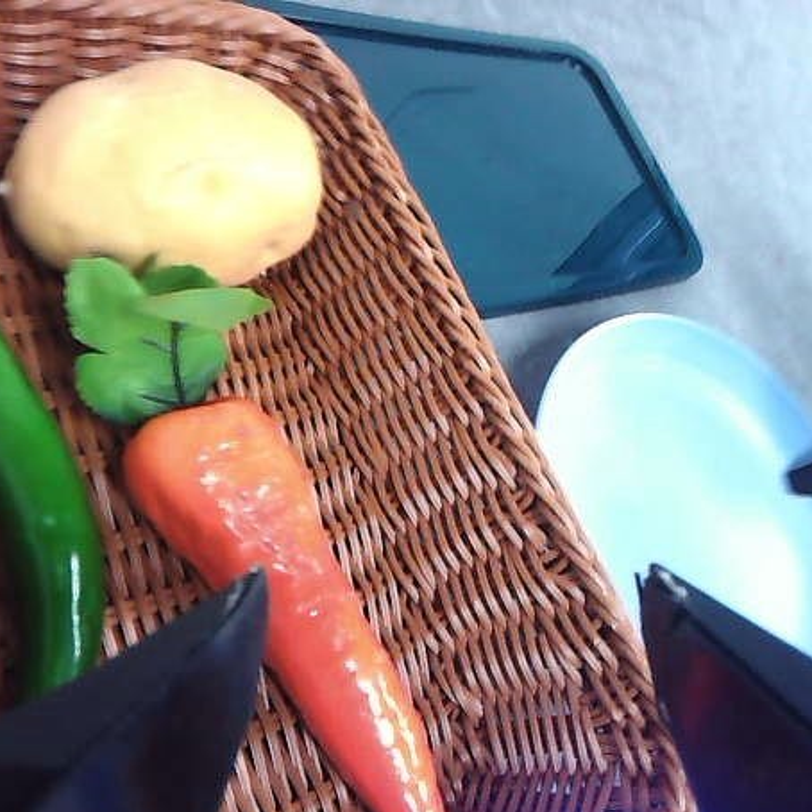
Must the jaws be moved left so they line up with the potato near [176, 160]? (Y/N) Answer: Y
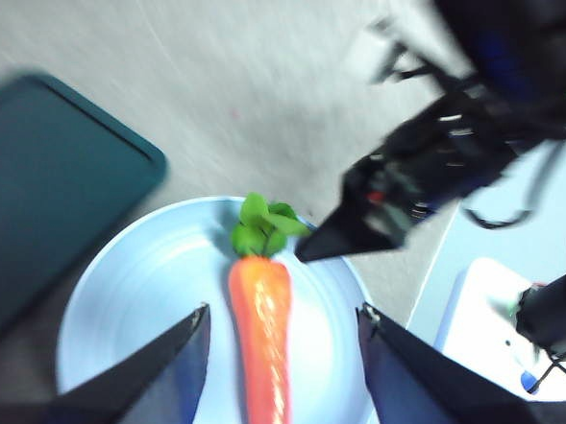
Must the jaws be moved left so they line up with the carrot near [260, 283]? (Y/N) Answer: Y
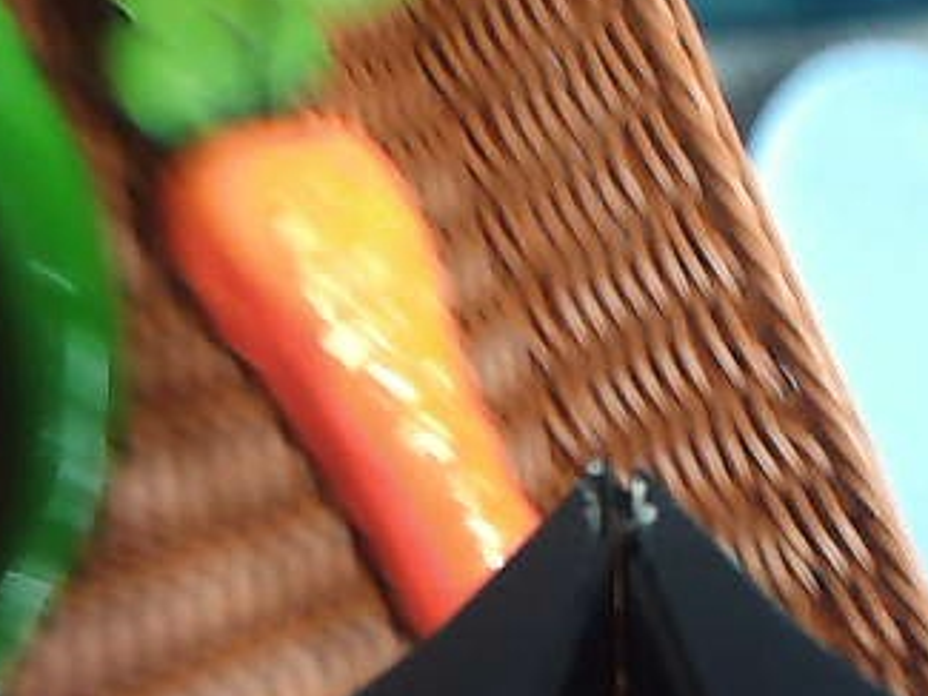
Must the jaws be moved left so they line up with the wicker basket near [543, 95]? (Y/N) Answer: Y
